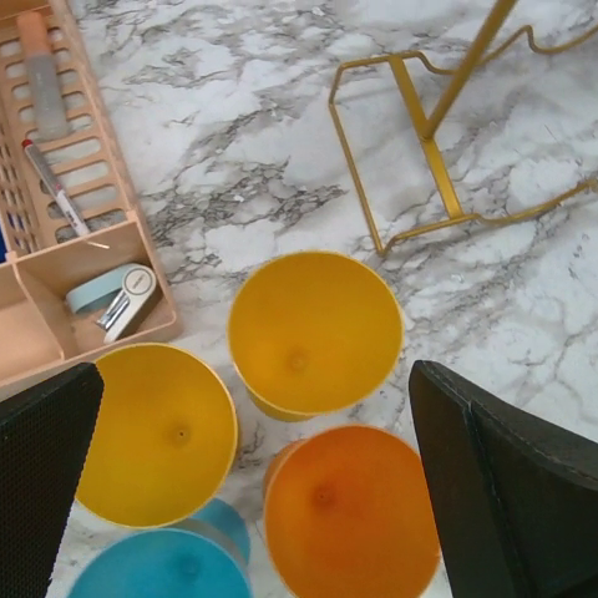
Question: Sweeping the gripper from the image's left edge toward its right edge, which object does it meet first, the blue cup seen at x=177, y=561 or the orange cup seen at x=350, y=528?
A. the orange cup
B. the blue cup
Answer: B.

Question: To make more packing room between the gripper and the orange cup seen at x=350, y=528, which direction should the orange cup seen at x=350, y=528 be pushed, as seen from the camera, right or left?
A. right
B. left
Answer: A.

